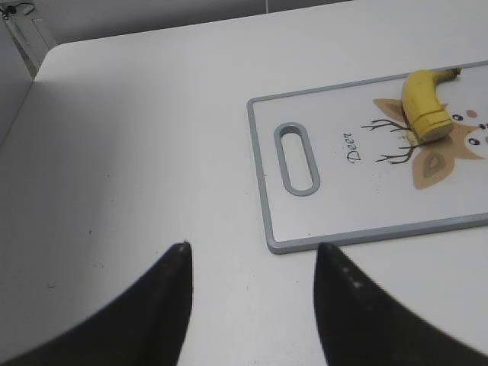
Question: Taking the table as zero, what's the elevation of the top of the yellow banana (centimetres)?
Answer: Approx. 4cm

